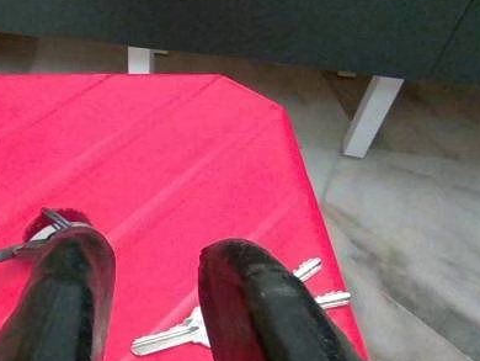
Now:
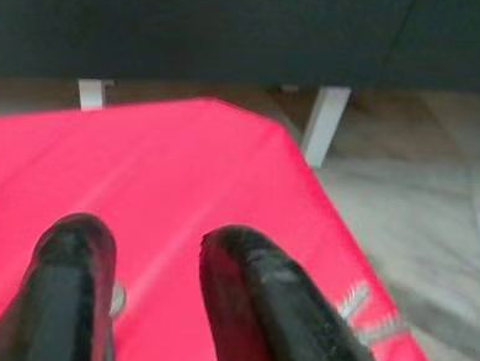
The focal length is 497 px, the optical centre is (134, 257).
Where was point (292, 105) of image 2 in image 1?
[346, 90]
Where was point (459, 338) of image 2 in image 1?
[476, 345]
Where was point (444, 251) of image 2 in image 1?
[478, 257]
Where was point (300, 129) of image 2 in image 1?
[349, 116]
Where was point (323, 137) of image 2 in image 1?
[369, 127]
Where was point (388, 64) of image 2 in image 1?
[443, 57]
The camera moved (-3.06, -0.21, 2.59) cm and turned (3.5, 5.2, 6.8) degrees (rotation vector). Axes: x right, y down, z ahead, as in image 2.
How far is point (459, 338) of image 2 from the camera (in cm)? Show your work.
In image 1: (476, 345)
Lens distortion: too large to triangulate
Depth by eye: about 68.7 cm
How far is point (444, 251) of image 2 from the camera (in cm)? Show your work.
In image 1: (478, 257)
Lens distortion: too large to triangulate
Depth by eye: about 79.1 cm
